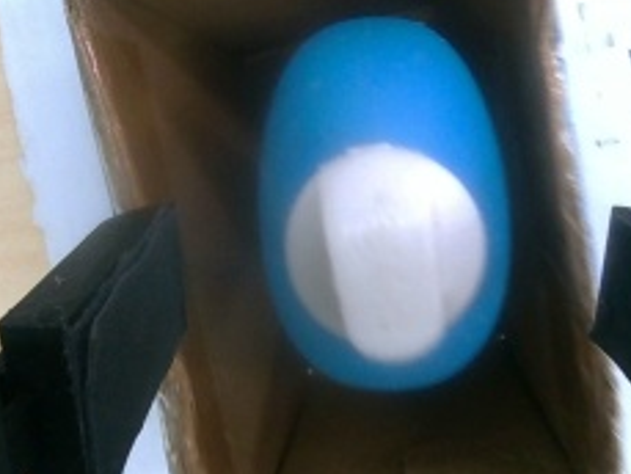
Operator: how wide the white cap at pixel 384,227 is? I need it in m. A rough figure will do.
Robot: 0.03 m
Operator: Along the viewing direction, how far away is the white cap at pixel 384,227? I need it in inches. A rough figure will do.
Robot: 4 in
